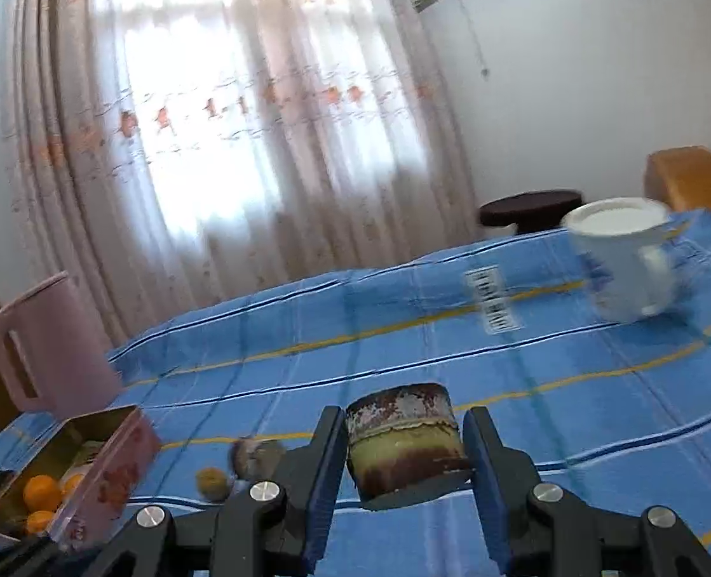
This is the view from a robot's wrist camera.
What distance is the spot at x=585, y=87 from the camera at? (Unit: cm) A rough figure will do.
178cm
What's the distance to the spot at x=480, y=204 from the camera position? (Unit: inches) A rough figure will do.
98in
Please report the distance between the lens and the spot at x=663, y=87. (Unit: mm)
1456mm
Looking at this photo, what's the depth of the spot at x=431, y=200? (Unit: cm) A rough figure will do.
215cm
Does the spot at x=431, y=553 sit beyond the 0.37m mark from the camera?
no
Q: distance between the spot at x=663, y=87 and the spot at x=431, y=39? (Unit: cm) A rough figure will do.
152cm
